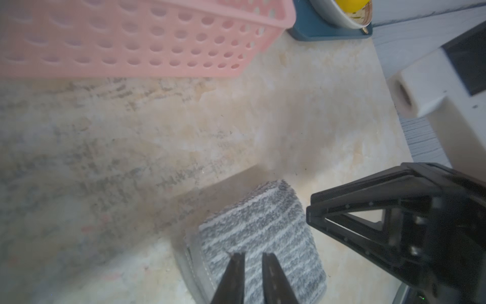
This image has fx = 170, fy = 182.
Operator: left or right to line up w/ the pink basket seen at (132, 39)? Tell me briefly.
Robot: It's left for the pink basket seen at (132, 39).
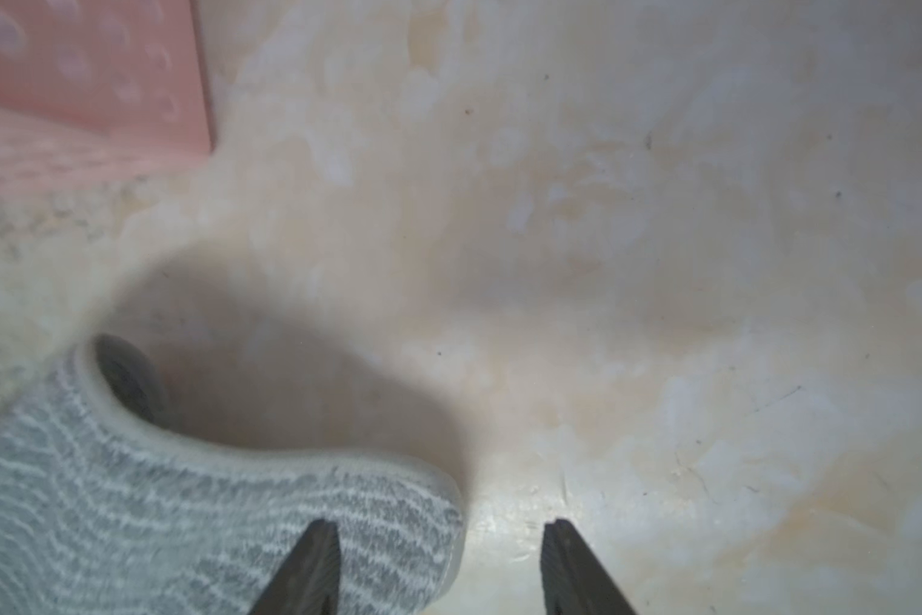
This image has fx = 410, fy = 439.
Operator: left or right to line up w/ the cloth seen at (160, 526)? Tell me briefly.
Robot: It's left for the cloth seen at (160, 526).
